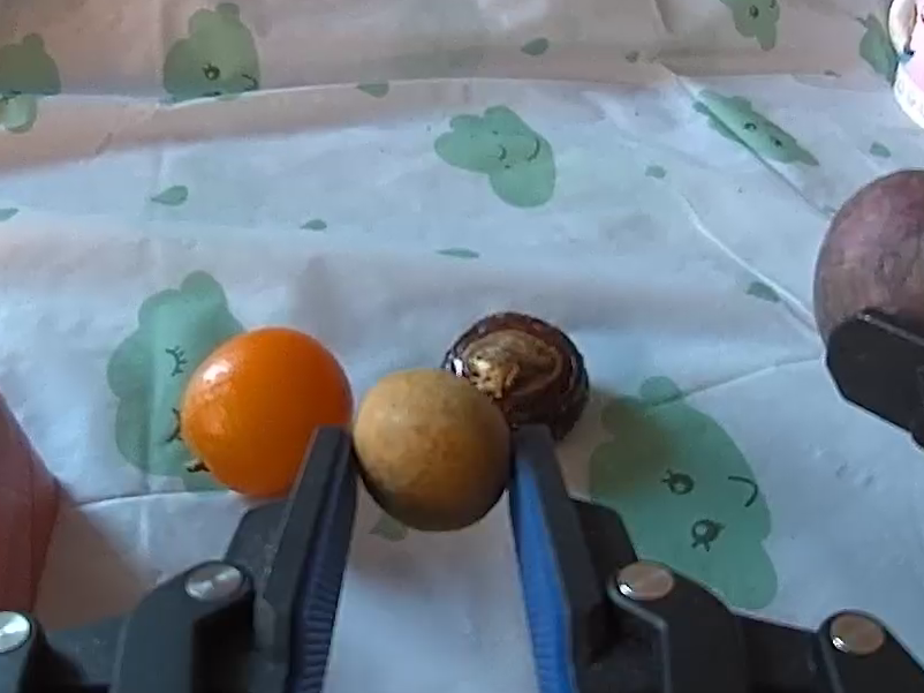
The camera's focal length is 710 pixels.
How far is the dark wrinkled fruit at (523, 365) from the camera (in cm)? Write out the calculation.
Real size ≈ 3.4 cm
Endpoints: (476, 322), (580, 417)
Size in pixels = √((580 − 476)² + (417 − 322)²) = 141 px
Depth = focal length × real size ÷ size in pixels = 710 × 3.4 ÷ 141 = 17.1 cm
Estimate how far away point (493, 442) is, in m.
0.11
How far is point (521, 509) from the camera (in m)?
0.10
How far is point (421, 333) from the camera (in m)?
0.19
